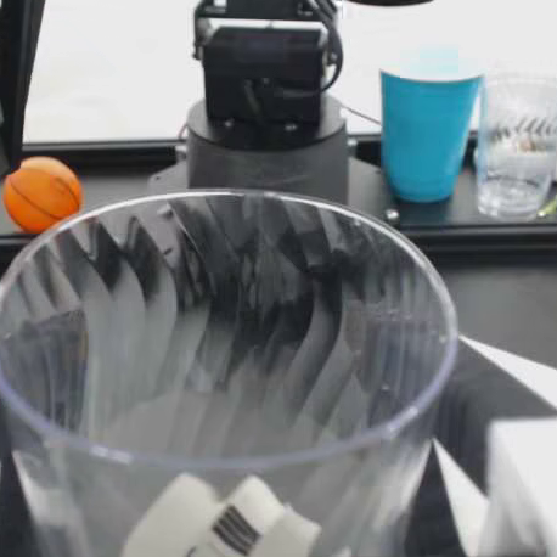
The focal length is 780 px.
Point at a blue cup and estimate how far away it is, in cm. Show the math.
Pixel: (428, 96)
Edges: (430, 51), (432, 201)
Apparent span = √((432 - 430)² + (201 - 51)²) = 150 px
Actual span ≈ 12.3 cm
Distance from the camera = focal length · actual span / apparent span = 780 · 12.3 / 150 = 64.0 cm
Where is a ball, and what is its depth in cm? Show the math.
Pixel: (41, 193)
Edges: (8, 210), (73, 173)
Apparent span = √((73 - 8)² + (210 - 173)²) = 75 px
Actual span ≈ 6.0 cm
Distance from the camera = focal length · actual span / apparent span = 780 · 6.0 / 75 = 62.4 cm
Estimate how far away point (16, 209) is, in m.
0.615
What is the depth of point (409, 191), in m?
0.658
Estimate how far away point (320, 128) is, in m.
0.563
